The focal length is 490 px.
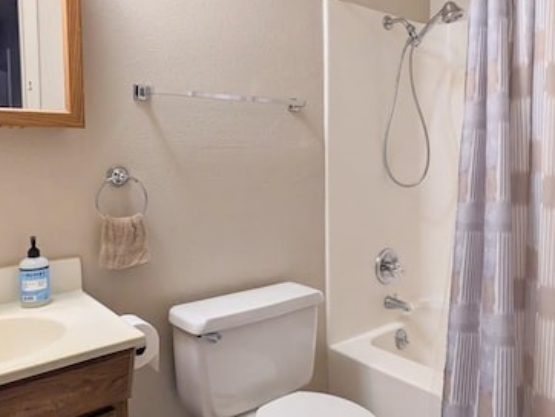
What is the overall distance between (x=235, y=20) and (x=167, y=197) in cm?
69

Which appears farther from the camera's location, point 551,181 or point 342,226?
point 342,226

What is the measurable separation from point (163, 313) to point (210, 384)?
0.93 ft

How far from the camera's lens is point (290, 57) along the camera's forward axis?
76.5 inches

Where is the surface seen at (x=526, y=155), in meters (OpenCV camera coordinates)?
(0.76, -0.16, 1.45)

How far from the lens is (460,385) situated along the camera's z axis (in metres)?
1.62

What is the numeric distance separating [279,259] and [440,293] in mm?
960

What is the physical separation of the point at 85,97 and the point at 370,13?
1321mm

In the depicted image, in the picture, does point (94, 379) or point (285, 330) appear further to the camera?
point (285, 330)

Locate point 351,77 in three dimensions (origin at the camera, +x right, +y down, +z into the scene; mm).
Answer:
(332, -582, 2132)

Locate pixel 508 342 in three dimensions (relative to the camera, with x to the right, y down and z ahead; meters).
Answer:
(0.69, 0.40, 1.46)

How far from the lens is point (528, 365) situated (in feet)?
4.96

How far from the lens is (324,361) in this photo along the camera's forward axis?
7.24ft

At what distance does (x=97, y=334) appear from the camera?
1174 millimetres

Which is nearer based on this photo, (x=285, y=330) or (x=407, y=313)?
(x=285, y=330)

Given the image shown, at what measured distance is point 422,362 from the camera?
2390mm

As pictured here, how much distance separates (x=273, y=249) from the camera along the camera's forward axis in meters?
1.98

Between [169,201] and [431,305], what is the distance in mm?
1460

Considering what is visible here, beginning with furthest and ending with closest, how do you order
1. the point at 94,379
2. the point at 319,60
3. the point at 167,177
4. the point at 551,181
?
the point at 319,60 → the point at 167,177 → the point at 551,181 → the point at 94,379

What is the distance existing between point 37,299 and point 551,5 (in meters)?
1.65

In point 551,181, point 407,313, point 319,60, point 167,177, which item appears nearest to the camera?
point 551,181

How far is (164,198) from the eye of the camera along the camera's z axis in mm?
1687

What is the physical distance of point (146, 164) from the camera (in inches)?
64.7
